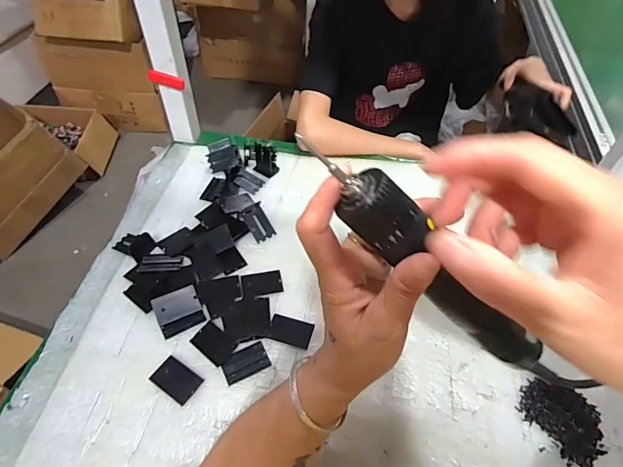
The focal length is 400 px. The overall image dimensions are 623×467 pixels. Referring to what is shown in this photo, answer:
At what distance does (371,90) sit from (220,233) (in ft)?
1.667

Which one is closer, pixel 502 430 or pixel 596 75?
pixel 502 430

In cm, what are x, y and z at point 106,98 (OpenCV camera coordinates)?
(-94.3, -61.9, 184.2)

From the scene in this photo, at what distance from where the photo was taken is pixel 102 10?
5.012 feet

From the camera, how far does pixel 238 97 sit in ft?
7.652

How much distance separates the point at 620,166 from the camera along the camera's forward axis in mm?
636

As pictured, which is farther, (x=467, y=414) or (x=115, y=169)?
(x=115, y=169)

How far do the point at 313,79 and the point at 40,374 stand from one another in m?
0.678

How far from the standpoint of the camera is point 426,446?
0.434 metres

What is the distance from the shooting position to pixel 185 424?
17.29 inches

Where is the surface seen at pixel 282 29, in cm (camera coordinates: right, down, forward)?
(-14.8, -104.6, 204.9)

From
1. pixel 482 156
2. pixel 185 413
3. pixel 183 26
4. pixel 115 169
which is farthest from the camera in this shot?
pixel 183 26

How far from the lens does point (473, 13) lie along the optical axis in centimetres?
84.4

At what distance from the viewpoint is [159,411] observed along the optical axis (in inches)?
17.76

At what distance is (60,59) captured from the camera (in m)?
1.688

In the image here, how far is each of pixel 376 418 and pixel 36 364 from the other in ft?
1.333

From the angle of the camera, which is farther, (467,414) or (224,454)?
(467,414)

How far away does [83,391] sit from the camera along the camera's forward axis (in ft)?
1.517

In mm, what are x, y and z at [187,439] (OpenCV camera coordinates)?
(-134, 222, 431)

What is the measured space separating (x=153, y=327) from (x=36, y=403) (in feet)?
0.467

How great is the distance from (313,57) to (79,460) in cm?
75.4

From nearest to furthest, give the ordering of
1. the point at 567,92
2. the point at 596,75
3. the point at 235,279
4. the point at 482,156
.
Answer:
the point at 482,156, the point at 235,279, the point at 567,92, the point at 596,75

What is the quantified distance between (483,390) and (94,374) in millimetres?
461
